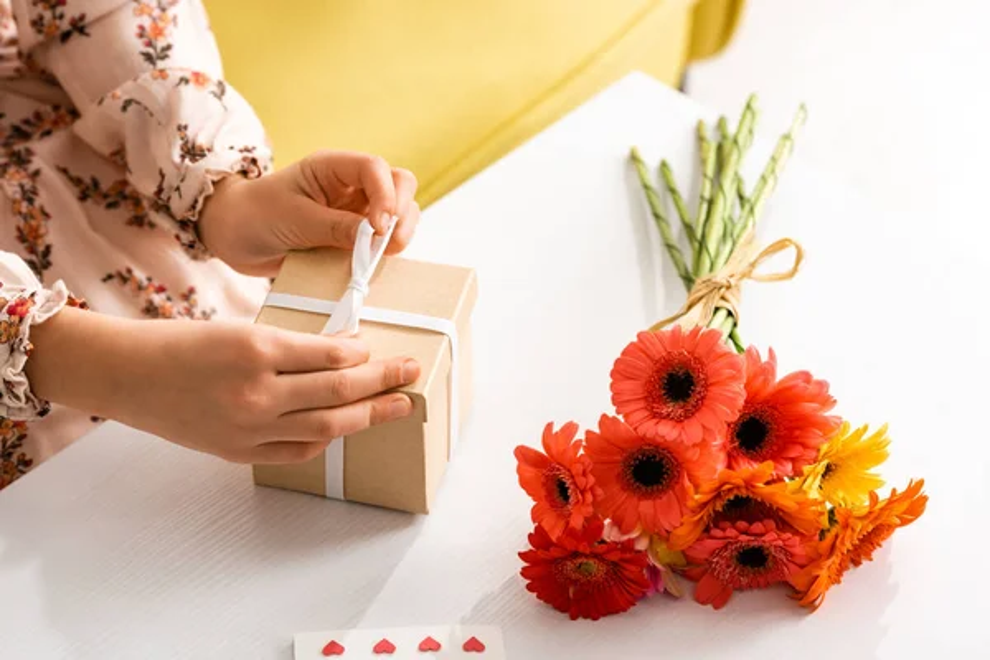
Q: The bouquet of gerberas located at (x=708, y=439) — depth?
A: 107.7 cm
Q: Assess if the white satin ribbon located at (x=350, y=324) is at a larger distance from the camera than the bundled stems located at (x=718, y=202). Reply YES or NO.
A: NO
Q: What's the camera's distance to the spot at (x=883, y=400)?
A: 128.1 cm
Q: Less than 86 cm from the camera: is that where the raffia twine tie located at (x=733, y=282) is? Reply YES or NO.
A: NO
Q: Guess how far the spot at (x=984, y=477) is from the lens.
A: 123.0 cm
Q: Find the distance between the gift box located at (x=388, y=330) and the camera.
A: 117.4 cm
